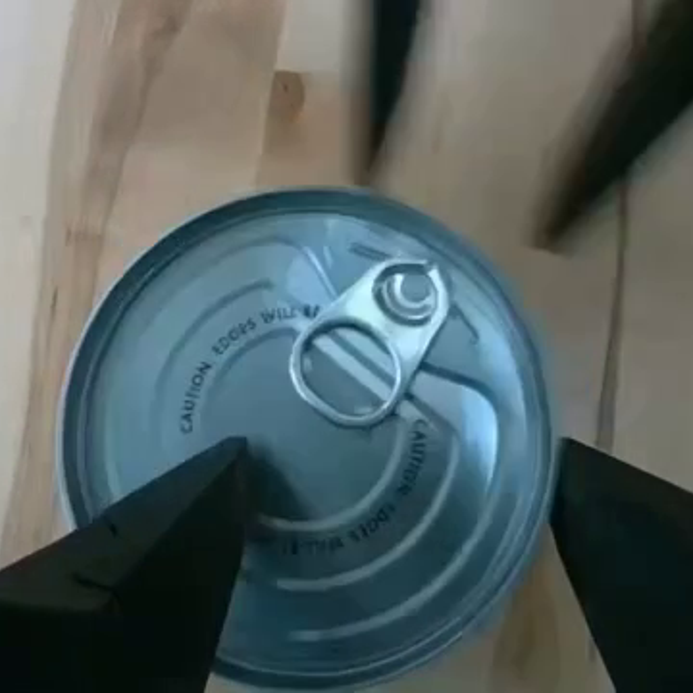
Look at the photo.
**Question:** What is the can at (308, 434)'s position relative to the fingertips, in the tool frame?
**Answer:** 0.6 inches to the left, 0.3 inches up, 0.2 inches back

